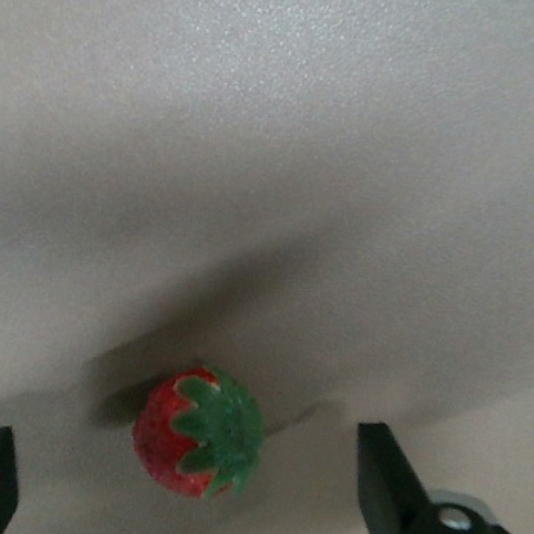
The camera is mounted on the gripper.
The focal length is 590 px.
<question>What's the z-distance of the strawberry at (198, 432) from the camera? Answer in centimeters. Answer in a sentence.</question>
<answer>From where the picture was taken, the strawberry at (198, 432) is about 14.1 cm away.</answer>
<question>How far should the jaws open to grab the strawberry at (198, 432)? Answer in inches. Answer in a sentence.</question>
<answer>The width of the strawberry at (198, 432) is 1.2 in.</answer>
